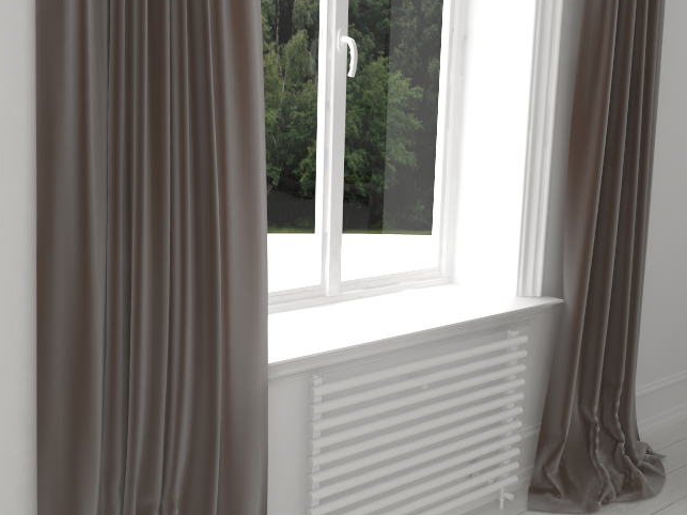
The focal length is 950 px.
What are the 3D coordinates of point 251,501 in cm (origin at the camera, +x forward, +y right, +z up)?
(224, -22, -58)

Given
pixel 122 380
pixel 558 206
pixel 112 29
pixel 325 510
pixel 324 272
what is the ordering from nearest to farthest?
pixel 112 29 → pixel 122 380 → pixel 325 510 → pixel 324 272 → pixel 558 206

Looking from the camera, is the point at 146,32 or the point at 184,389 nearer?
the point at 146,32

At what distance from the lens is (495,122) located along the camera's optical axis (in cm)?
314

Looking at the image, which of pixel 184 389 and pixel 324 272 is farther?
pixel 324 272

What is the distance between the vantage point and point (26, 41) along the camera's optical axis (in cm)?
189

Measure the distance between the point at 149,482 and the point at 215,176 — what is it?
0.69m

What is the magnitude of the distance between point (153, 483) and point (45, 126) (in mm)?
799

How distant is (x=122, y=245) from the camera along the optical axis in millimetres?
1955

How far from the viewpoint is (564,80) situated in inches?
122

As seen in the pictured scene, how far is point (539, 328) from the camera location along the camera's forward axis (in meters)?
3.21

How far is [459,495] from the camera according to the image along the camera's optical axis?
119 inches

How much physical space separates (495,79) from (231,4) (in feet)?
4.26

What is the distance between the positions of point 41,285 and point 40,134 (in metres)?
0.30

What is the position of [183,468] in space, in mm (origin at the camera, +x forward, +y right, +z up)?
(2159, -365, -482)

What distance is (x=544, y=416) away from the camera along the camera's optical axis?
10.4ft

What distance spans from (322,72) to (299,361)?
3.05ft

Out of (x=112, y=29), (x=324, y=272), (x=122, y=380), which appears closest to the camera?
(x=112, y=29)

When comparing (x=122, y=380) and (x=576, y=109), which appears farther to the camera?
(x=576, y=109)

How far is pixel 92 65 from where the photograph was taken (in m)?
1.87

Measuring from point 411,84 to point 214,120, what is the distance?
123 cm

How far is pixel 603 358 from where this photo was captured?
10.5 ft

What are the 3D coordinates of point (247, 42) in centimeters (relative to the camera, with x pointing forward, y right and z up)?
(208, -21, 47)
